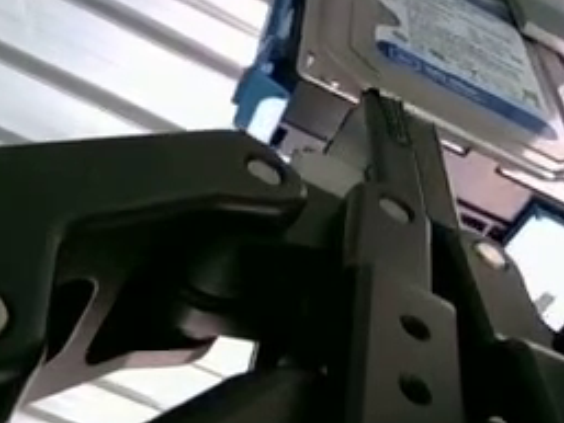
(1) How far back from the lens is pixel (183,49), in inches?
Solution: Roughly 14.4 in.
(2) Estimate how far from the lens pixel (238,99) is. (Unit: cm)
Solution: Estimated at 20.4 cm.
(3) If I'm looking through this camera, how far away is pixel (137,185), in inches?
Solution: I'd say 3.9 in.
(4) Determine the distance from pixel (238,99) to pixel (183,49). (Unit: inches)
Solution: About 6.7 in, straight-line.
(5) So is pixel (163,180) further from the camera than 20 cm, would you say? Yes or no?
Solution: No.
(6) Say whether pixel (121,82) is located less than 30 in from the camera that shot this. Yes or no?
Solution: Yes.
